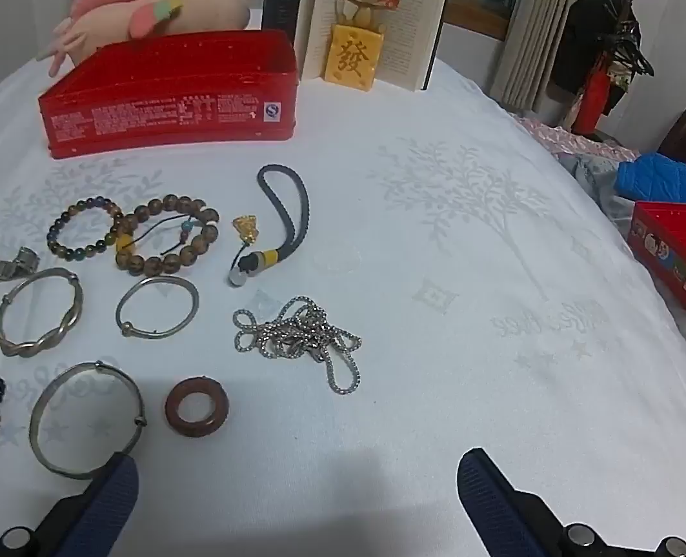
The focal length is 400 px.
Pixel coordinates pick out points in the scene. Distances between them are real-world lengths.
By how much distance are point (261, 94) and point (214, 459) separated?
0.967ft

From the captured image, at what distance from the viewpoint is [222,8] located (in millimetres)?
468

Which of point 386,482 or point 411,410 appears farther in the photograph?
point 411,410

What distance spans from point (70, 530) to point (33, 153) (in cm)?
42.4

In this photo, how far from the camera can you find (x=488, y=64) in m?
1.927

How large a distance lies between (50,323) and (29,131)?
0.347 m

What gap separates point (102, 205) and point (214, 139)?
0.415ft

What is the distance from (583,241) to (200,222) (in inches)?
13.44

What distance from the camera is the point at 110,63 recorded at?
1.390ft

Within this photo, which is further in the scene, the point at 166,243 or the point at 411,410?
the point at 166,243

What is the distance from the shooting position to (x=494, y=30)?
1.786 m

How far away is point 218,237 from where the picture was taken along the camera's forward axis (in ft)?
0.821

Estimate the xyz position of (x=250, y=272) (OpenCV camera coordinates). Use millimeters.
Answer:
(-53, -4, 227)

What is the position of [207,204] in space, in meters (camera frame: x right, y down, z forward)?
(-0.096, -0.056, 0.273)

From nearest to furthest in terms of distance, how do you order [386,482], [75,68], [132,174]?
[386,482], [132,174], [75,68]

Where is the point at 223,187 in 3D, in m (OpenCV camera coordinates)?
(-0.089, -0.072, 0.290)

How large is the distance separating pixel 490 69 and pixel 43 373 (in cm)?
241.9

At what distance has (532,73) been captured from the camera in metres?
1.840

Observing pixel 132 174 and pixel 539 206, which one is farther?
pixel 539 206

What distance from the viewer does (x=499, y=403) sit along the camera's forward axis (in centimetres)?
19.5

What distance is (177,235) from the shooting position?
0.809 feet

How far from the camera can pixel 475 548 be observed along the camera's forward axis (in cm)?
13.9

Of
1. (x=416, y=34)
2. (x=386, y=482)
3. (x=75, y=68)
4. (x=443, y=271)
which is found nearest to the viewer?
(x=386, y=482)
